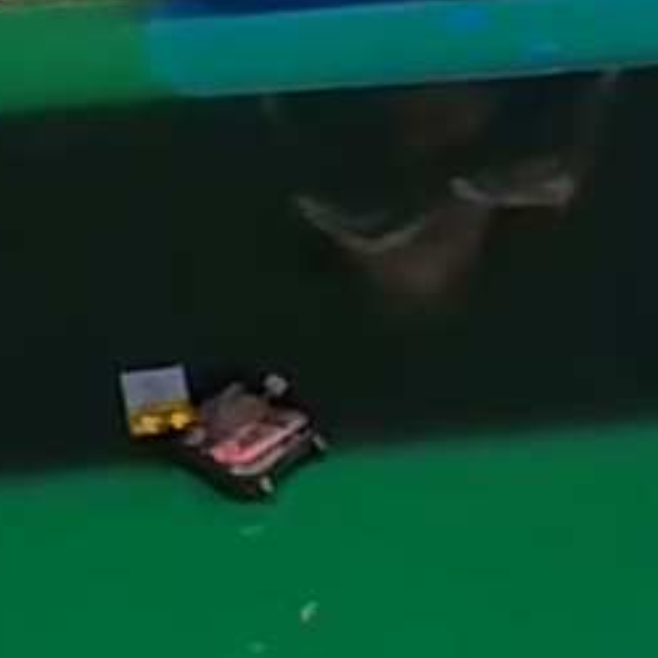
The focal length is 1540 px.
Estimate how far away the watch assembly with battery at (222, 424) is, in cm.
46.3
